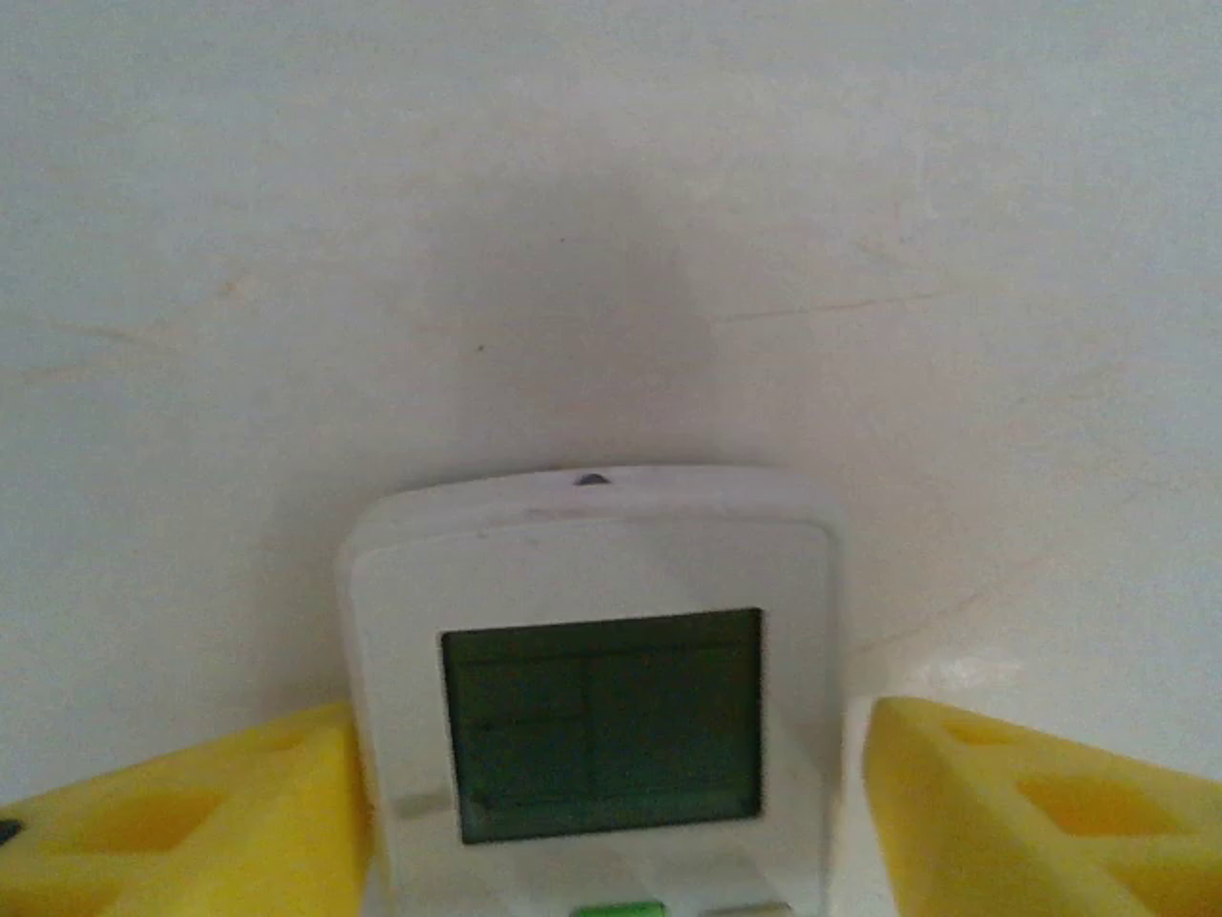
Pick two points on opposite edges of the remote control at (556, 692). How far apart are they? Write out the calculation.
Real span ≈ 5.4 cm
Edge pixels: (353, 695), (836, 689)
Span in pixels = √((836 - 353)² + (695 - 689)²) = 483 px
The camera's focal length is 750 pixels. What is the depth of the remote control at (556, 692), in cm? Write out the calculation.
Distance from the camera = focal length × real span / span in pixels = 750 × 5.4 / 483 = 8.4 cm
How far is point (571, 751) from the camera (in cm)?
8.4
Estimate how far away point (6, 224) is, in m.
0.08
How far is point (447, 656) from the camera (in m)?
0.08
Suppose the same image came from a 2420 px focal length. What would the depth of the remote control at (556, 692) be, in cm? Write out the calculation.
Distance from the camera = focal length × real span / span in pixels = 2420 × 5.4 / 483 = 27.1 cm
